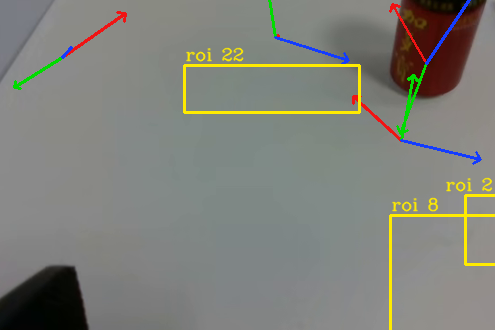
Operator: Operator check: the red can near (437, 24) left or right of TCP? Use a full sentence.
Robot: With the gripper as reference, the red can near (437, 24) sits to the right.
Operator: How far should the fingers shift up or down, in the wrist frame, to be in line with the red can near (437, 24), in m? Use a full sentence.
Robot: In the gripper's frame, the red can near (437, 24)'s up/down displacement from the approach line is 0.018 m up.
